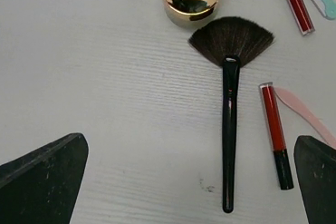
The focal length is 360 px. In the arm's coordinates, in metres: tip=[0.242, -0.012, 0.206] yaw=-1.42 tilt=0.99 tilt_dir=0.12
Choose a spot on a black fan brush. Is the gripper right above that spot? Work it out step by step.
Black fan brush: pixel (227, 114)
Spot straight below the gripper: (189, 141)
Offset right in the image ≈ 0.035 m
Offset up in the image ≈ 0.026 m
Image right, in the arm's axes = (cos(yaw), sin(yaw)) = (cos(-1.42), sin(-1.42)) = (0.150, -0.989)
Image up, in the arm's axes = (-sin(yaw), cos(yaw)) = (0.989, 0.150)
Move = offset right · image right + offset up · image up = 0.035 · (0.150, -0.989) + 0.026 · (0.989, 0.150) = (0.031, -0.031) m
Goal = tip + move = (0.242, -0.012) + (0.031, -0.031) = (0.273, -0.043) m
Length of the move = √(0.031² + (-0.031)²) = 0.044 m
Lined up (within 0.02 m)? 0.044 ≥ 0.02, so no
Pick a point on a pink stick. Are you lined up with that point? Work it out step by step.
Pink stick: pixel (312, 117)
Spot straight below the gripper: (189, 141)
Offset right in the image ≈ 0.119 m
Offset up in the image ≈ 0.023 m
Image right, in the arm's axes = (cos(yaw), sin(yaw)) = (cos(-1.42), sin(-1.42)) = (0.150, -0.989)
Image up, in the arm's axes = (-sin(yaw), cos(yaw)) = (0.989, 0.150)
Move = offset right · image right + offset up · image up = 0.119 · (0.150, -0.989) + 0.023 · (0.989, 0.150) = (0.041, -0.114) m
Goal = tip + move = (0.242, -0.012) + (0.041, -0.114) = (0.283, -0.126) m
Length of the move = √(0.041² + (-0.114)²) = 0.121 m
Lined up (within 0.02 m)? 0.121 ≥ 0.02, so no
